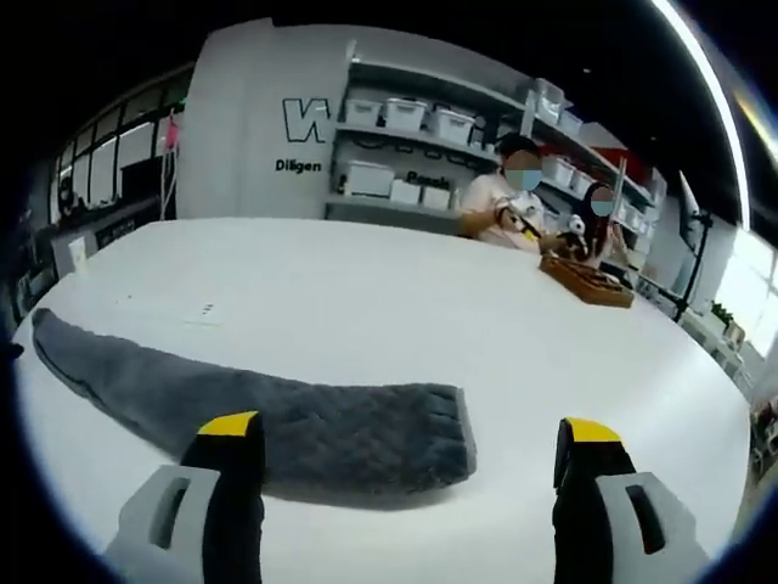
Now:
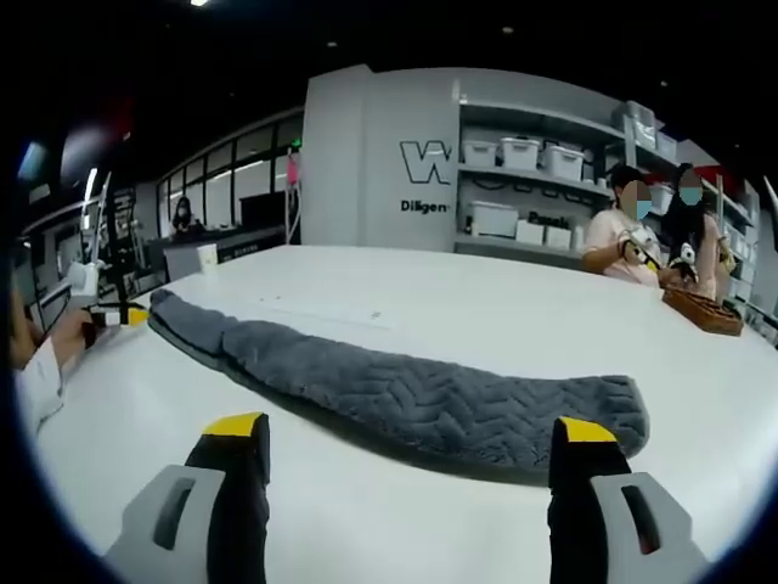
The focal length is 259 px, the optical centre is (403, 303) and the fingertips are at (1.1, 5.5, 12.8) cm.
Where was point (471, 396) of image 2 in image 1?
[269, 413]
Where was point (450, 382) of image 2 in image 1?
[252, 397]
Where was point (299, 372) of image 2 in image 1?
[132, 398]
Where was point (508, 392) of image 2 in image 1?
[312, 406]
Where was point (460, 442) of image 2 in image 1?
[261, 467]
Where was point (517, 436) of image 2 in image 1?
[315, 460]
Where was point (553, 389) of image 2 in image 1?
[366, 400]
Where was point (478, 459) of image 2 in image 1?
[287, 484]
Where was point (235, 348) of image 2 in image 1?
[88, 374]
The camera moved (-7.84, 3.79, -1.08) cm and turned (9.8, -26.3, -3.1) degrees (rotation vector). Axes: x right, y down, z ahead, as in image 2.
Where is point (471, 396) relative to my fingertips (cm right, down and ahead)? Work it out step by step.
Same point in image 1: (269, 413)
Lens distortion: too large to triangulate
Depth by eye ≈ 18.9 cm
Right of the camera ≈ 5.3 cm
Down from the camera ≈ 7.3 cm
Offset = (right, down, depth) − fingertips = (5.3, 7.3, 18.9) − (1.1, 5.5, 12.8) = (4.2, 1.8, 6.1) cm
If I closed now, would that point be between the fingertips? no
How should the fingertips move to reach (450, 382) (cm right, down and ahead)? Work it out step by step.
Same point in image 1: (252, 397)
Lens distortion: too large to triangulate
Depth by eye ≈ 20.5 cm
Right of the camera ≈ 3.9 cm
Down from the camera ≈ 6.6 cm
Offset = (right, down, depth) − fingertips = (3.9, 6.6, 20.5) − (1.1, 5.5, 12.8) = (2.8, 1.1, 7.7) cm
If I closed now, would that point be between the fingertips? no
